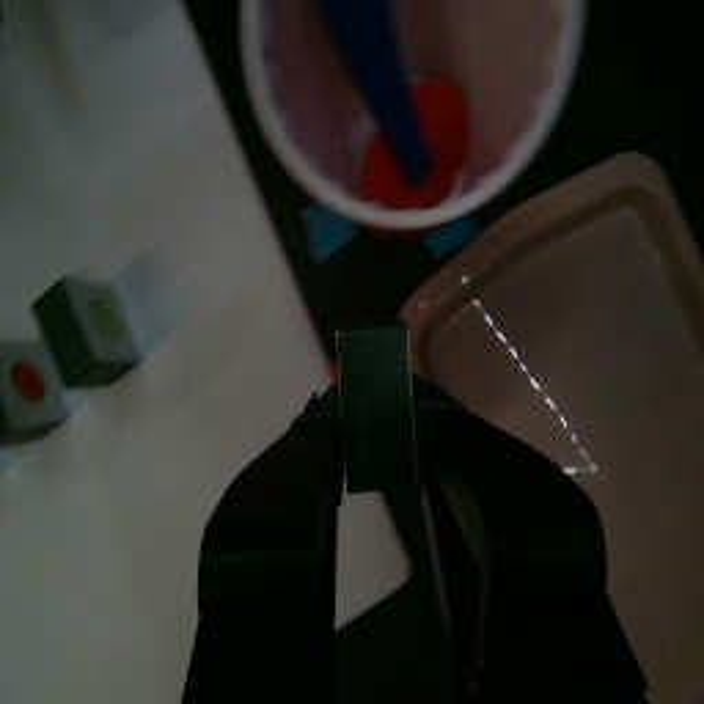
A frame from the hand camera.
the pink tray at (x=592, y=303) camera depth: 21.5 centimeters
the surface at (x=422, y=350) camera depth: 22.0 centimeters
the surface at (x=664, y=298) camera depth: 21.2 centimeters
the surface at (x=523, y=394) camera depth: 21.8 centimeters
the surface at (x=53, y=262) camera depth: 24.7 centimeters
the surface at (x=86, y=141) camera depth: 24.5 centimeters
range to the surface at (x=350, y=581): 22.0 centimeters
